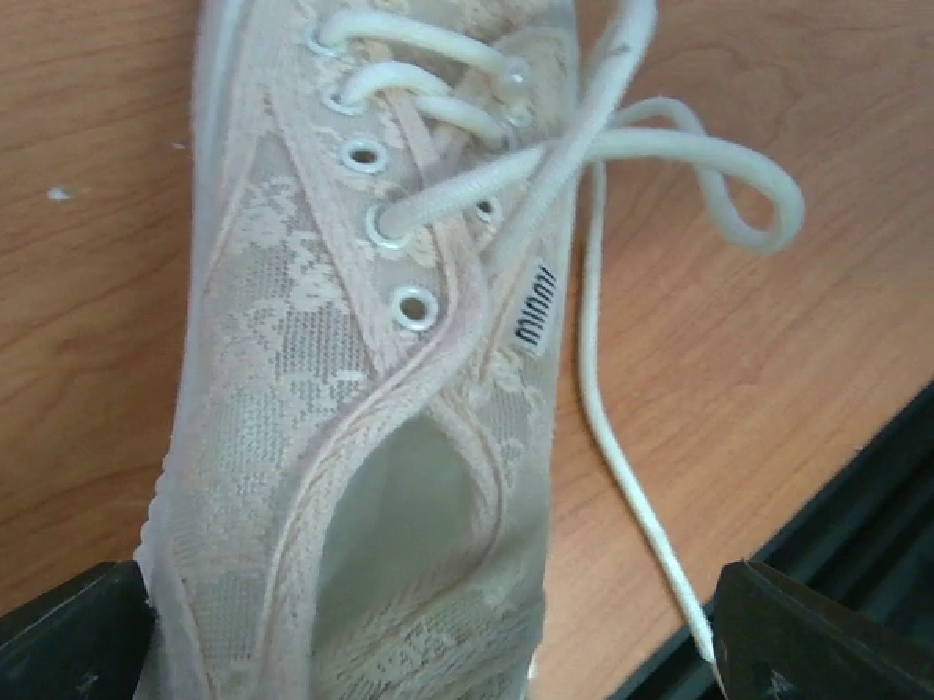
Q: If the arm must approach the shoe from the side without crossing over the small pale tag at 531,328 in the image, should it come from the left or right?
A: Left
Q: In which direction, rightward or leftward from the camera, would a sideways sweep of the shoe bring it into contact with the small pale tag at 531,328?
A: Rightward
